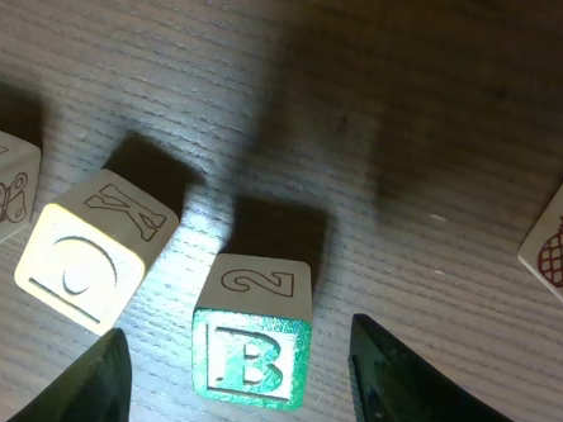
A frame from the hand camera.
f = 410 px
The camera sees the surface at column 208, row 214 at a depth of 12.5 cm.
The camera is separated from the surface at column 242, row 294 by 10.9 cm.
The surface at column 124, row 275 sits 10.0 cm from the camera.
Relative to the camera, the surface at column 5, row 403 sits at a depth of 16.0 cm.
